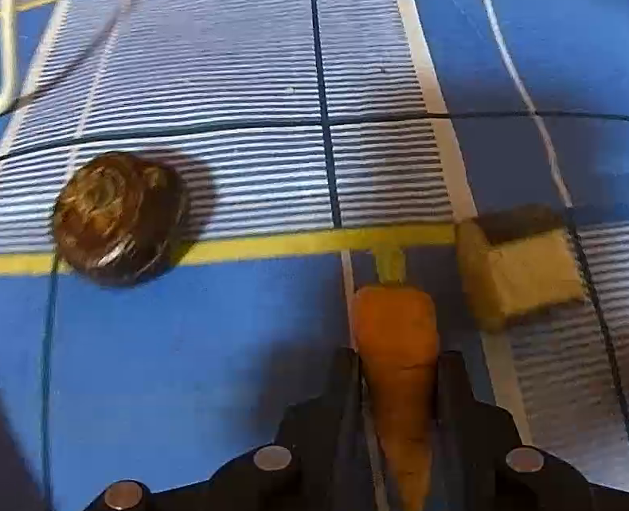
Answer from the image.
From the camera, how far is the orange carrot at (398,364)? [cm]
Looking through the camera, the orange carrot at (398,364) is about 10.8 cm away.
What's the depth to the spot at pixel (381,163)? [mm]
The z-distance from the camera to the spot at pixel (381,163) is 161 mm.
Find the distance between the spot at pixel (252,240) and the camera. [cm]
The estimated depth of the spot at pixel (252,240) from the camera is 15.0 cm.
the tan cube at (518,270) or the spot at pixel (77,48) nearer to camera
Comparing the tan cube at (518,270) with the spot at pixel (77,48), the nearer to the camera is the tan cube at (518,270).
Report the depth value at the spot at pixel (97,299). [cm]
The spot at pixel (97,299) lies at roughly 14.2 cm from the camera.
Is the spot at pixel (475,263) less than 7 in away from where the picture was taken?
yes
